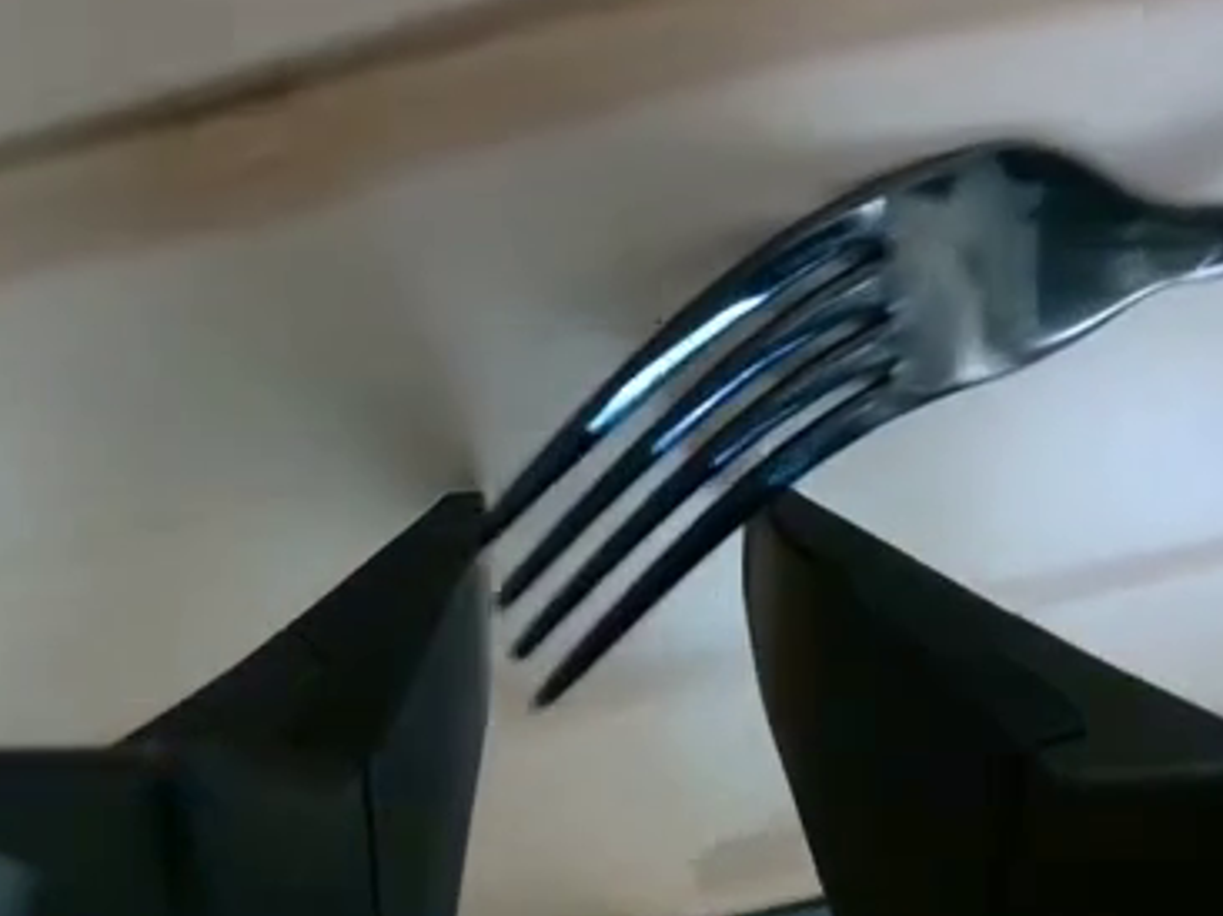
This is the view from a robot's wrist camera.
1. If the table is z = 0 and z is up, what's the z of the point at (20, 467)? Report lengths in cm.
0.0 centimeters
